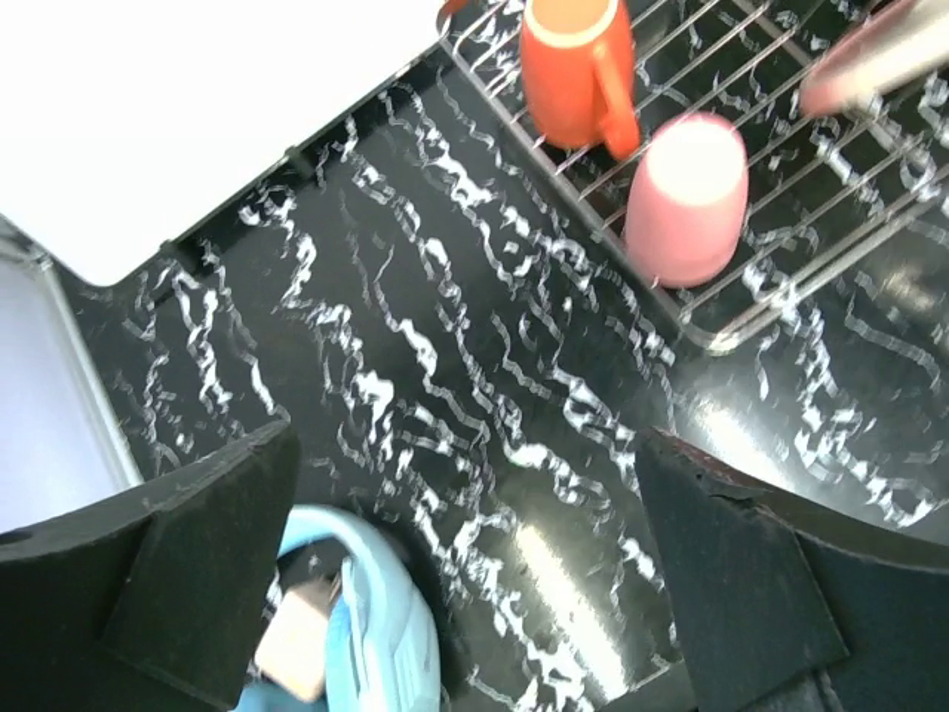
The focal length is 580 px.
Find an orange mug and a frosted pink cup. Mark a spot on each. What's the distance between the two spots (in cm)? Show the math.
Orange mug: pixel (574, 40), depth ≈ 35.2 cm
Frosted pink cup: pixel (690, 184), depth ≈ 31.6 cm
Difference in the image plane ≈ 11.5 cm
Depth difference = 35.2 - 31.6 = 3.6 cm
Straight-line distance = sqrt(difference in the image plane^2 + depth difference^2) = sqrt(11.5^2 + 3.6^2) = 12.1 cm
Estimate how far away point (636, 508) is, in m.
0.421
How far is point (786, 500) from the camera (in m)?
0.096
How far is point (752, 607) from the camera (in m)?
0.089
